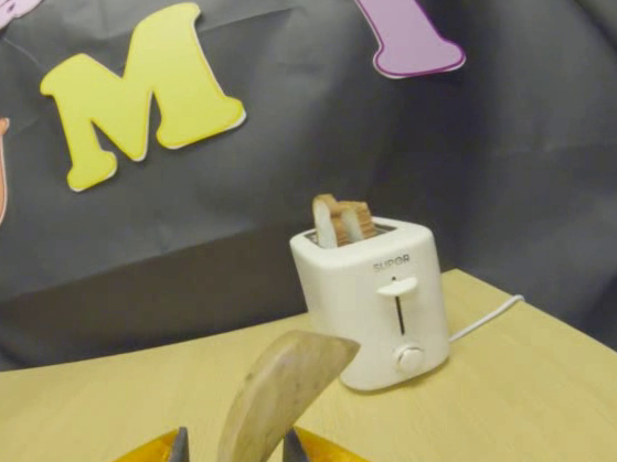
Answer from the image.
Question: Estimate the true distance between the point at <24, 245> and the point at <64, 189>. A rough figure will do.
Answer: 17 cm

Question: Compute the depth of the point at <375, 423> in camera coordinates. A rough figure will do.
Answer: 28 cm

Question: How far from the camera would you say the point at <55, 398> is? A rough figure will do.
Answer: 42 cm

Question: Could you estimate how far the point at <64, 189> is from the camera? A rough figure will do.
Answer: 57 cm

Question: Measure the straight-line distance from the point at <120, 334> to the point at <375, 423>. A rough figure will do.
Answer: 55 cm

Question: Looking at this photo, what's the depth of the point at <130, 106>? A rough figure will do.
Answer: 54 cm

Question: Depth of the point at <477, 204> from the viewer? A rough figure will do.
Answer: 56 cm

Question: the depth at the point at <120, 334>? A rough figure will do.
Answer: 61 cm

